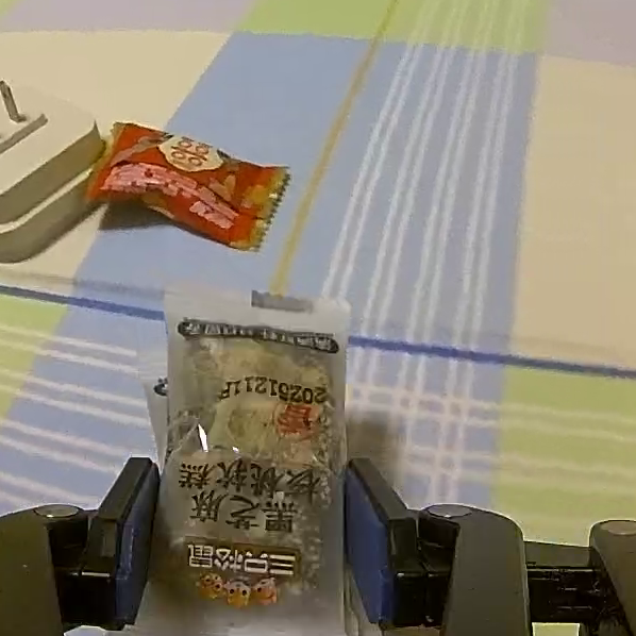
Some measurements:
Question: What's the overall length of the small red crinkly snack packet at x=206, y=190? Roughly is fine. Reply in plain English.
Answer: The real-world length of the small red crinkly snack packet at x=206, y=190 comes to approximately 6 cm.

